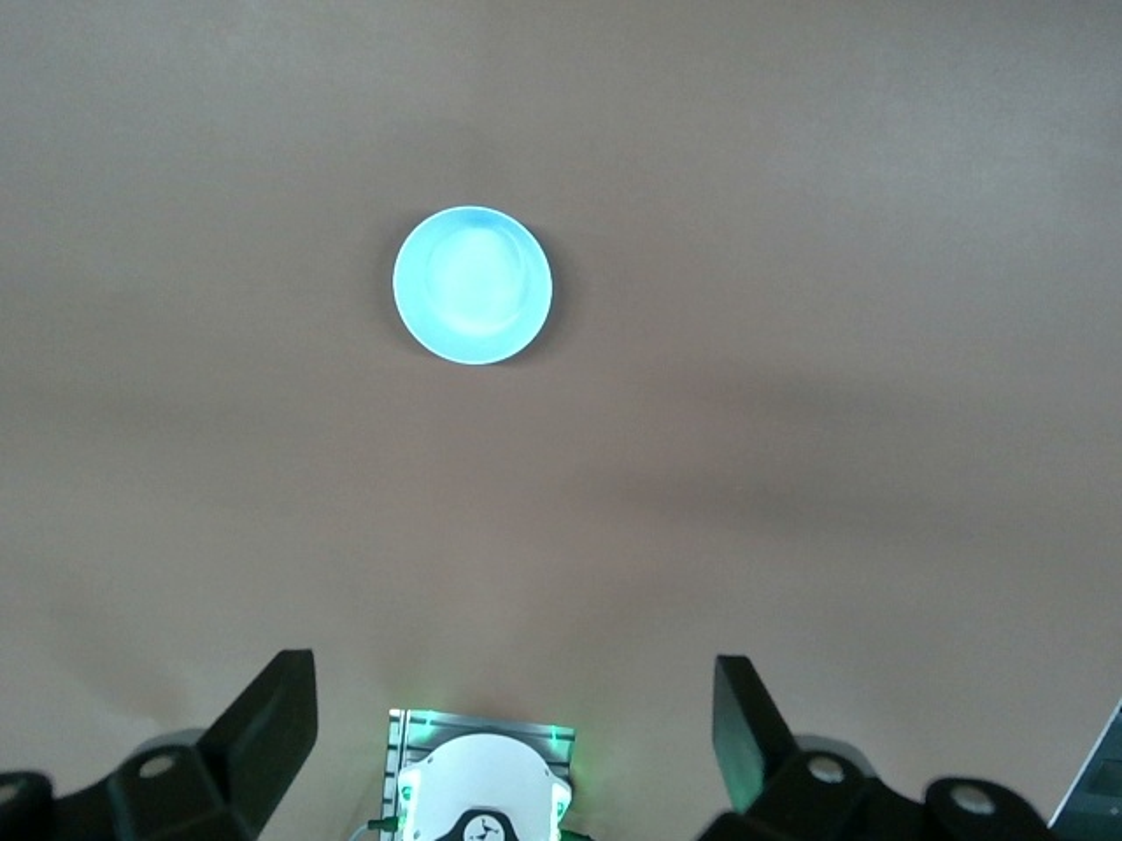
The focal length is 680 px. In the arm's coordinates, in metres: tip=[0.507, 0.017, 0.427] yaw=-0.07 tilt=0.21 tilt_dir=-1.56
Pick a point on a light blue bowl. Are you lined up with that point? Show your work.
Light blue bowl: at (474, 284)
Spot straight below the gripper: (537, 331)
Gap right in the picture ≈ -0.052 m
Gap up in the picture ≈ 0.040 m
Picture right, in the arm's axes = (cos(yaw), sin(yaw)) = (cos(-0.07), sin(-0.07)) = (0.998, -0.070)
Picture up, in the arm's axes = (-sin(yaw), cos(yaw)) = (0.070, 0.998)
Move = gap right × picture right + gap up × picture up = -0.052 × (0.998, -0.070) + 0.040 × (0.070, 0.998) = (-0.049, 0.044) m
New position = tip + move = (0.507, 0.017) + (-0.049, 0.044) = (0.458, 0.061) m
Distance to move = √((-0.049)² + 0.044²) = 0.066 m
Lined up (within 0.02 m)? 0.066 ≥ 0.02, so no
